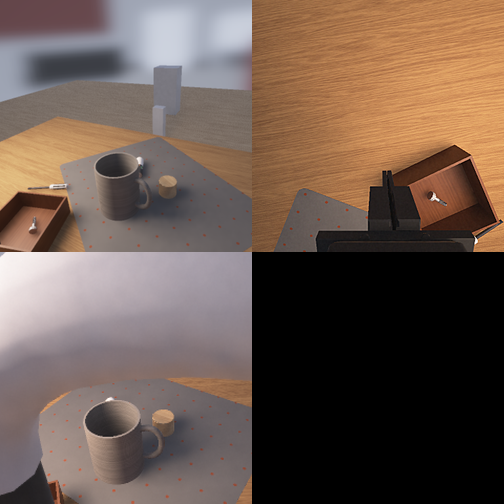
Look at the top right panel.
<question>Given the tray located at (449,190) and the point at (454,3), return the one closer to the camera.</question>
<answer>Looking at the tray located at (449,190) and the point at (454,3), the camera sits closer to the point at (454,3).</answer>
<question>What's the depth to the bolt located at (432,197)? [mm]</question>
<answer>The depth of the bolt located at (432,197) is 246 mm.</answer>
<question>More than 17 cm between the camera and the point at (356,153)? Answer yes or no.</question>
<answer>yes</answer>
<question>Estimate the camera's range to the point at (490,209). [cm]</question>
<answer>Measured from the camera, the point at (490,209) is 22.8 cm away.</answer>
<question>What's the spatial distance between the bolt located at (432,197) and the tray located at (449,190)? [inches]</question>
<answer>From the bolt located at (432,197) to the tray located at (449,190) it is 1.5 in.</answer>
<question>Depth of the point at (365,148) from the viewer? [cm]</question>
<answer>The camera is separated from the point at (365,148) by 24.3 cm.</answer>
